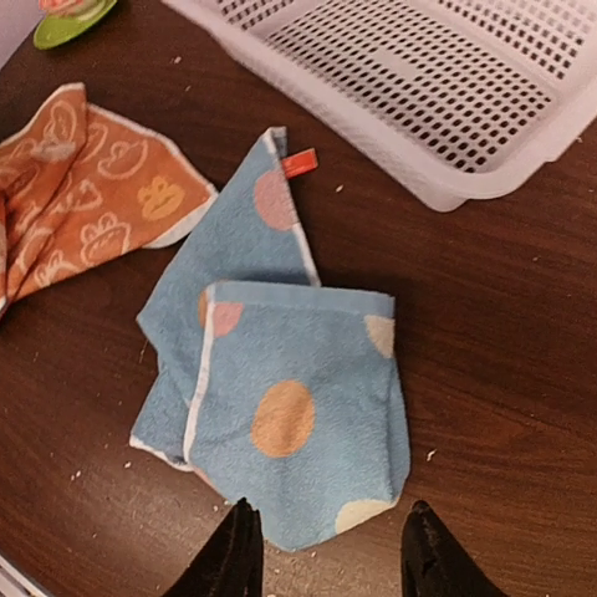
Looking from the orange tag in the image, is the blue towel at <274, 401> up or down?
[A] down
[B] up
A
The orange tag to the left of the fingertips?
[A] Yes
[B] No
A
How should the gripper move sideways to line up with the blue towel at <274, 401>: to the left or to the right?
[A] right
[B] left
B
